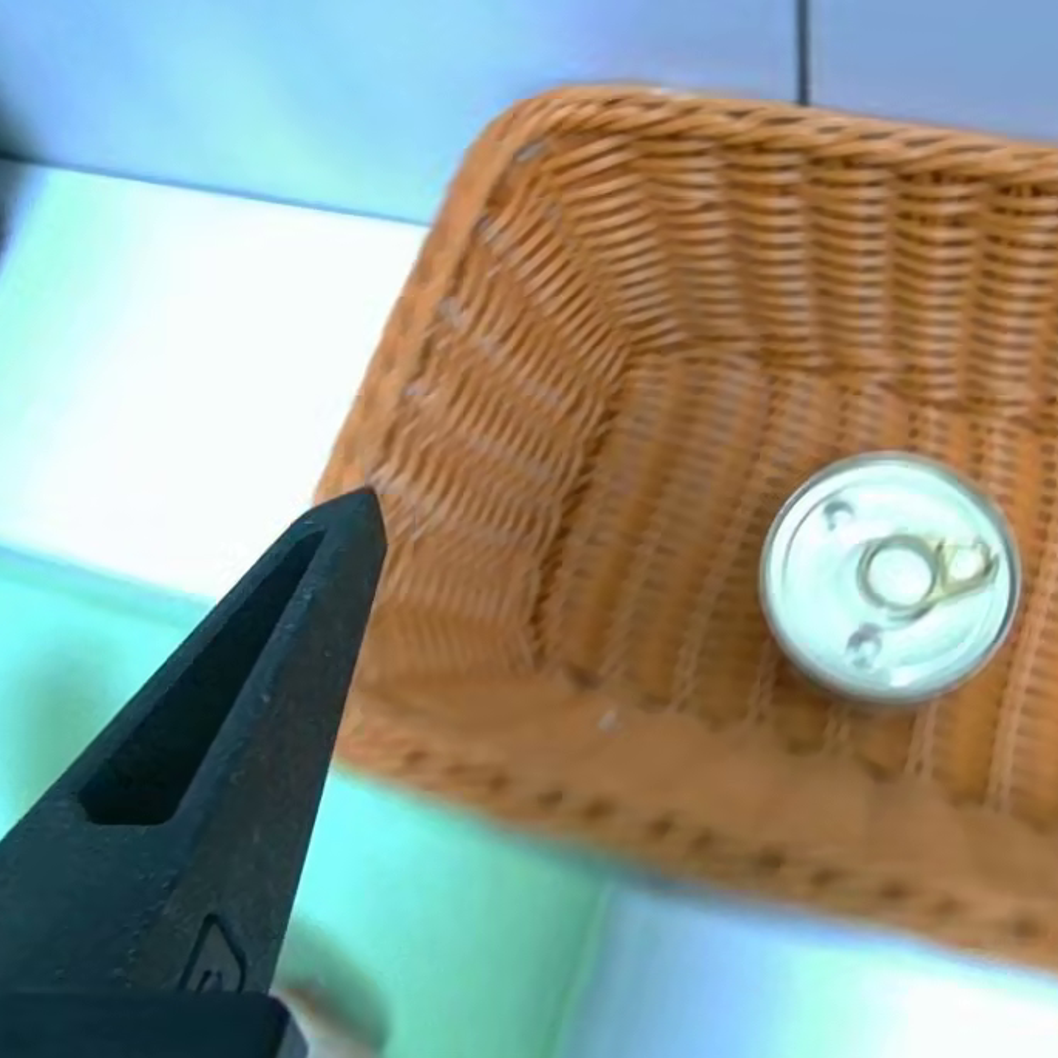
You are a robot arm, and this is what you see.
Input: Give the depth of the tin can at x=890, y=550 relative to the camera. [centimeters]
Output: 26.8 centimeters
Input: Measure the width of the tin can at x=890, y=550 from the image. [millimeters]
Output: 66 millimeters
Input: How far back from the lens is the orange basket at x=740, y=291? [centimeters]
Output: 31.4 centimeters
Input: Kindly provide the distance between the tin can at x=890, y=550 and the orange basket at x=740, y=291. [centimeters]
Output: 10.1 centimeters
